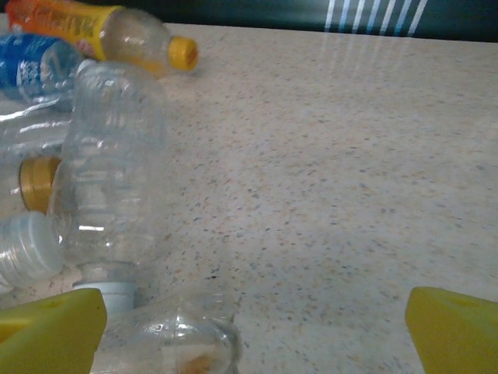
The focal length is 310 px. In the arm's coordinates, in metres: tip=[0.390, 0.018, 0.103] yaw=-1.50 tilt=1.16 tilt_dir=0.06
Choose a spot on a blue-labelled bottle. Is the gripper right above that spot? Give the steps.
Blue-labelled bottle: pixel (31, 66)
Spot straight below the gripper: (251, 363)
Gap right in the picture: about -0.180 m
Gap up in the picture: about 0.202 m
Picture right, in the arm's axes = (cos(yaw), sin(yaw)) = (cos(-1.50), sin(-1.50)) = (0.071, -0.997)
Picture up, in the arm's axes = (-sin(yaw), cos(yaw)) = (0.997, 0.071)
Move = gap right * picture right + gap up * picture up = -0.180 * (0.071, -0.997) + 0.202 * (0.997, 0.071) = (0.189, 0.194) m
Target = tip + move = (0.390, 0.018) + (0.189, 0.194) = (0.579, 0.212) m
Length of the move = sqrt(0.189^2 + 0.194^2) = 0.271 m
Lined up (within 0.02 m)? 0.271 >= 0.02, so no
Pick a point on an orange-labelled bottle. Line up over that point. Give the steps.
Orange-labelled bottle: pixel (85, 27)
Spot straight below the gripper: (251, 363)
Gap right in the picture: about -0.159 m
Gap up in the picture: about 0.273 m
Picture right, in the arm's axes = (cos(yaw), sin(yaw)) = (cos(-1.50), sin(-1.50)) = (0.071, -0.997)
Picture up, in the arm's axes = (-sin(yaw), cos(yaw)) = (0.997, 0.071)
Move = gap right * picture right + gap up * picture up = -0.159 * (0.071, -0.997) + 0.273 * (0.997, 0.071) = (0.261, 0.178) m
Target = tip + move = (0.390, 0.018) + (0.261, 0.178) = (0.651, 0.196) m
Length of the move = sqrt(0.261^2 + 0.178^2) = 0.316 m
Lined up before the move (within 0.02 m)? 0.316 >= 0.02, so no
